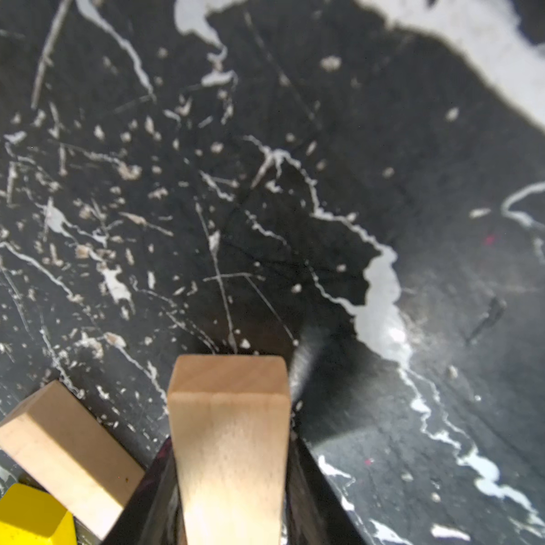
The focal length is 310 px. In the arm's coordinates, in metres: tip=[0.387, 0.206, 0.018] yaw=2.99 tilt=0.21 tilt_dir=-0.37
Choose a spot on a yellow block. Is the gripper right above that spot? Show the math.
Yellow block: at (28, 517)
Going straight down, the gripper lands at: (237, 450)
Error right in the picture ≈ -0.082 m
Error up in the picture ≈ -0.045 m
Picture right, in the arm's axes = (cos(yaw), sin(yaw)) = (cos(2.99), sin(2.99)) = (-0.989, 0.151)
Picture up, in the arm's axes = (-sin(yaw), cos(yaw)) = (-0.151, -0.989)
Move = error right × picture right + error up × picture up = -0.082 × (-0.989, 0.151) + (-0.045) × (-0.151, -0.989) = (0.088, 0.032) m
New position = tip + move = (0.387, 0.206) + (0.088, 0.032) = (0.475, 0.238) m
Distance to move = √(0.088² + 0.032²) = 0.094 m
Lined up (within 0.02 m)? 0.094 ≥ 0.02, so no
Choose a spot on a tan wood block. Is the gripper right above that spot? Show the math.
Tan wood block: at (228, 396)
Going straight down, the gripper lands at: (237, 450)
Error right in the picture ≈ 0.001 m
Error up in the picture ≈ 0.036 m
Picture right, in the arm's axes = (cos(yaw), sin(yaw)) = (cos(2.99), sin(2.99)) = (-0.989, 0.151)
Picture up, in the arm's axes = (-sin(yaw), cos(yaw)) = (-0.151, -0.989)
Move = error right × picture right + error up × picture up = 0.001 × (-0.989, 0.151) + 0.036 × (-0.151, -0.989) = (-0.006, -0.035) m
New position = tip + move = (0.387, 0.206) + (-0.006, -0.035) = (0.381, 0.171) m
Distance to move = √((-0.006)² + (-0.035)²) = 0.036 m
Lined up (within 0.02 m)? 0.036 ≥ 0.02, so no
